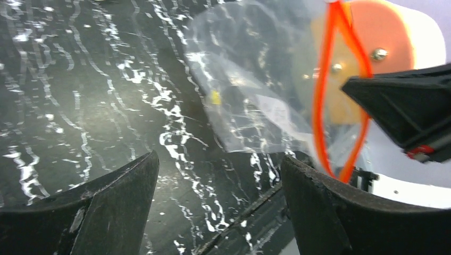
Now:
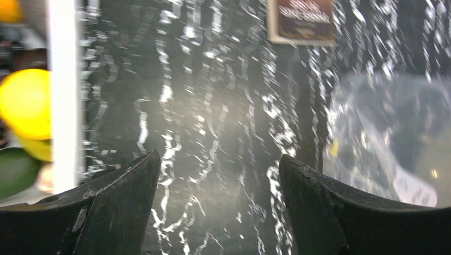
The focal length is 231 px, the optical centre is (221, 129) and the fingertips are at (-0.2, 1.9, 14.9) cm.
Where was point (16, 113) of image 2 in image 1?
out of view
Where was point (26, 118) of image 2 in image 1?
out of view
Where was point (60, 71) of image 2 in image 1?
out of view
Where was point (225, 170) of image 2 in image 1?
[111, 159]
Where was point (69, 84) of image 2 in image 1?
out of view
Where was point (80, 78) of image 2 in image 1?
out of view
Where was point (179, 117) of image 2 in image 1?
[17, 126]
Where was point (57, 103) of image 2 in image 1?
out of view
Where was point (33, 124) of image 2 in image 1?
out of view
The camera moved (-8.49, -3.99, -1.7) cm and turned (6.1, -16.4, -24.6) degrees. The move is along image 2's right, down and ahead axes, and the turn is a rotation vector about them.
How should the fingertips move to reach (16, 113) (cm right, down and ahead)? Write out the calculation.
In image 1: out of view, so can't triangulate
Depth by eye ~ 21.6 cm
Right of the camera ~ -19.6 cm
Down from the camera ~ -1.5 cm
From the fingertips = (right, down, depth) - fingertips = (-19.6, -1.5, 21.6) - (-0.2, 1.9, 14.9) = (-19.4, -3.4, 6.7) cm
Between the fingers? no
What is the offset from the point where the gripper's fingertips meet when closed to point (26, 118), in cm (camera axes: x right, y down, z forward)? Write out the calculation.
In image 1: out of view, so can't triangulate
Depth by eye ~ 21.9 cm
Right of the camera ~ -18.8 cm
Down from the camera ~ -1.1 cm
From the fingertips = (right, down, depth) - fingertips = (-18.8, -1.1, 21.9) - (-0.2, 1.9, 14.9) = (-18.6, -3.0, 7.0) cm
Between the fingers? no
